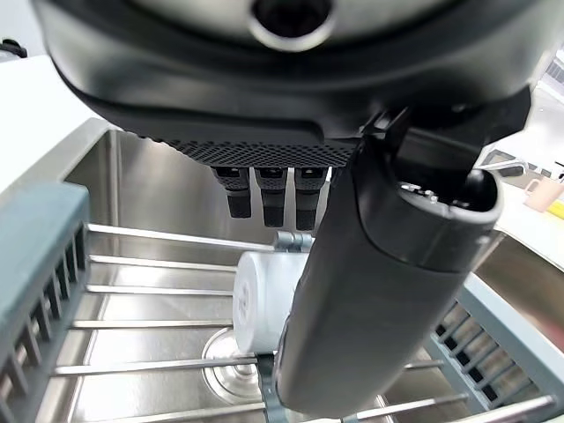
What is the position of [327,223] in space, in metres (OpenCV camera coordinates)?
(0.008, 0.000, 0.069)

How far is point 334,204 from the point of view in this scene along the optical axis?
67mm

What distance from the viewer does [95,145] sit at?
9.54 inches

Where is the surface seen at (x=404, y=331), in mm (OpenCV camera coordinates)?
(28, 28, 69)

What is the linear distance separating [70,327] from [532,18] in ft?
0.792

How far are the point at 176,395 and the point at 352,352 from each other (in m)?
0.309

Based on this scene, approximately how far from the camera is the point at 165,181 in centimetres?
33.8

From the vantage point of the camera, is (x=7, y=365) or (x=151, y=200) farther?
(x=151, y=200)

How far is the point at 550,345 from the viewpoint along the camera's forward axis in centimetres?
20.5

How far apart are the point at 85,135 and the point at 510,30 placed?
11.76 inches

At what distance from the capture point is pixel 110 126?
0.278m

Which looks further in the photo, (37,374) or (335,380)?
(37,374)

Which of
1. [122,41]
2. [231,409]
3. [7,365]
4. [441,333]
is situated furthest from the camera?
[441,333]

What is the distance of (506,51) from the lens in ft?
0.144

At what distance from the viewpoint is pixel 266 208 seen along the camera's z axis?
0.165 m

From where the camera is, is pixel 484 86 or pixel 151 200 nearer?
pixel 484 86

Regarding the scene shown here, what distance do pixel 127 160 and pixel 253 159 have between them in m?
0.293

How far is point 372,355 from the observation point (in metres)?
0.075

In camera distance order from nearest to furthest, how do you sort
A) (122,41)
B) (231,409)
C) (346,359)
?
(122,41) → (346,359) → (231,409)

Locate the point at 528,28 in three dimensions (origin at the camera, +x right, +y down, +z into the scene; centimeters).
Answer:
(3.7, -3.1, 4.2)

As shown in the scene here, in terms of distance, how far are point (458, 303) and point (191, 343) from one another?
12.34 inches

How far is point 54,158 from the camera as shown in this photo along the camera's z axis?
0.624 ft

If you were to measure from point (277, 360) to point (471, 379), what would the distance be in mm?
233
